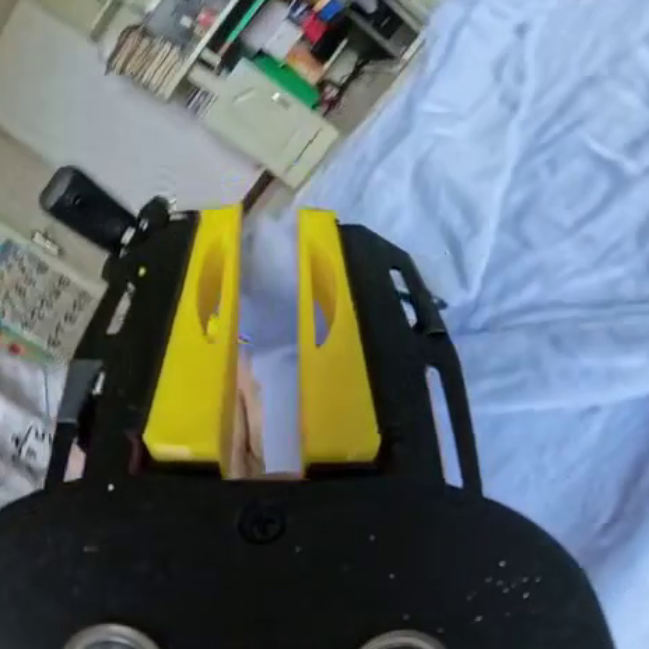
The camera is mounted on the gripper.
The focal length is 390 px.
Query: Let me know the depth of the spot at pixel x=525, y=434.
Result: The spot at pixel x=525, y=434 sits about 0.2 m away.
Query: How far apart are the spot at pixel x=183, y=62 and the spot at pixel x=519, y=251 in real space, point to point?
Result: 2.2 m
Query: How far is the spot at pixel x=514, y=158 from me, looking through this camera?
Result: The spot at pixel x=514, y=158 sits about 0.3 m away.
